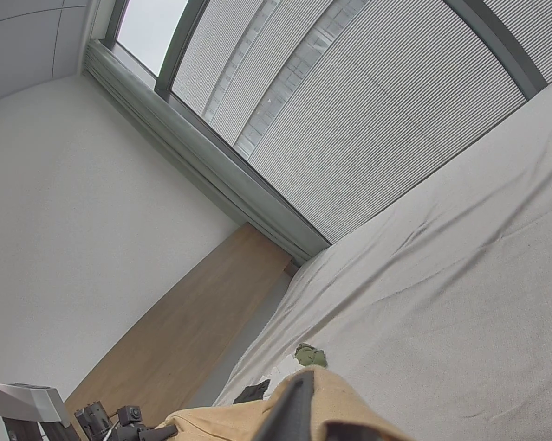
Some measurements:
which is deeper point [276, 347] or point [120, 205]
That would be point [120, 205].
How far into the scene is point [462, 348], counting from the camera?
About 25.0 centimeters.
Report the depth difference of point [210, 277] with respect to point [449, 89].
Close to 39.5 centimeters.
dist point [449, 89] to point [120, 205]?
Estimated: 180.2 centimeters.
Camera distance of point [489, 158]?
Roughly 56.3 centimeters from the viewpoint.
